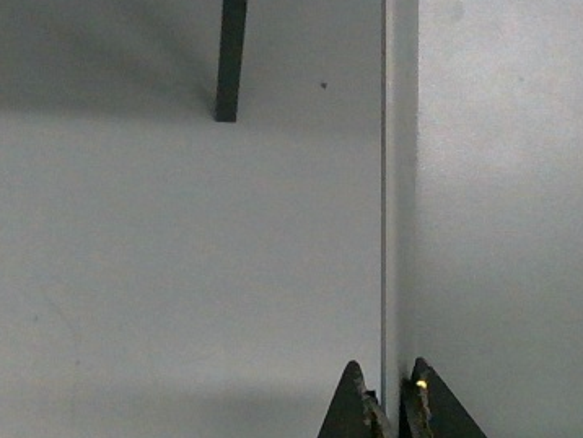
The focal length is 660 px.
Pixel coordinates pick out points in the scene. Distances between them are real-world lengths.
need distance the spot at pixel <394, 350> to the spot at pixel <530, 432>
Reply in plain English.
That's roughly 33 mm.

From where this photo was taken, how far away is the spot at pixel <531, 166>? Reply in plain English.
That's 112 mm.

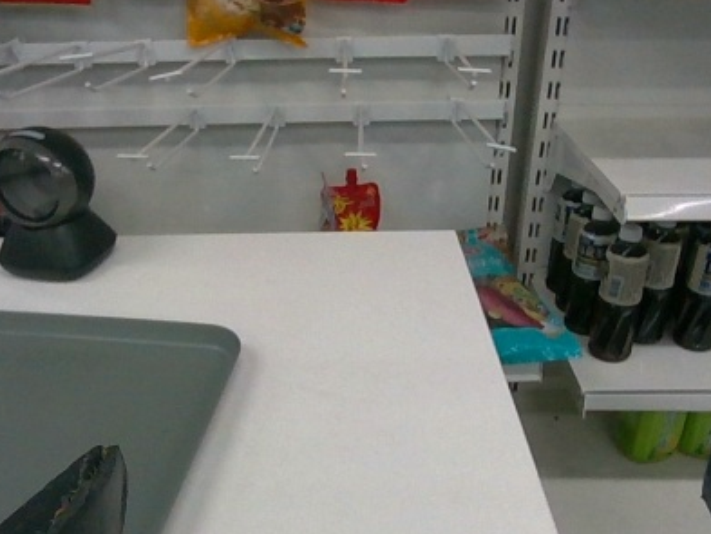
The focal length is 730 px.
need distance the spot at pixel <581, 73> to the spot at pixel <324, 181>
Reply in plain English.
That's roughly 434 mm.

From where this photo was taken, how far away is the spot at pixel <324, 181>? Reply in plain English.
That's 1196 mm.

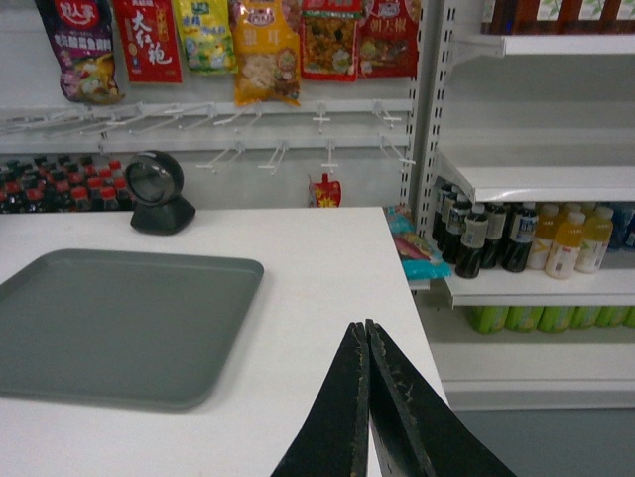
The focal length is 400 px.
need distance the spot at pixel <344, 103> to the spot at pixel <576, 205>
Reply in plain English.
That's roughly 662 mm.

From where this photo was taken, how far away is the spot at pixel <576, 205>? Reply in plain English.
That's 1022 mm.

